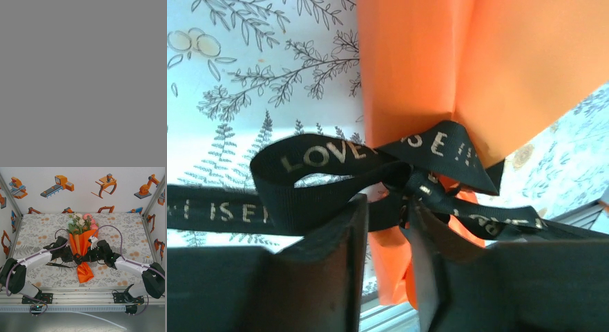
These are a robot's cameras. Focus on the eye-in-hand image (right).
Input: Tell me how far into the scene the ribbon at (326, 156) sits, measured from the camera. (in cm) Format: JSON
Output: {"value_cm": 11.3}
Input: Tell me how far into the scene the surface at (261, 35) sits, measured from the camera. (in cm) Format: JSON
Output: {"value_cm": 13.2}
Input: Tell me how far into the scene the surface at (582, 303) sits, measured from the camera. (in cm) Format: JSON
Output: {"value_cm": 2.9}
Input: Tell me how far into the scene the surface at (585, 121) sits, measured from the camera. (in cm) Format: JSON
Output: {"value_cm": 36.1}
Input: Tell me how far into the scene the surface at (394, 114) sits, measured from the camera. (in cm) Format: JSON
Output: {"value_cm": 13.1}
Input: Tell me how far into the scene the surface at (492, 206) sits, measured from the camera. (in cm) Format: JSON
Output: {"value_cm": 14.4}
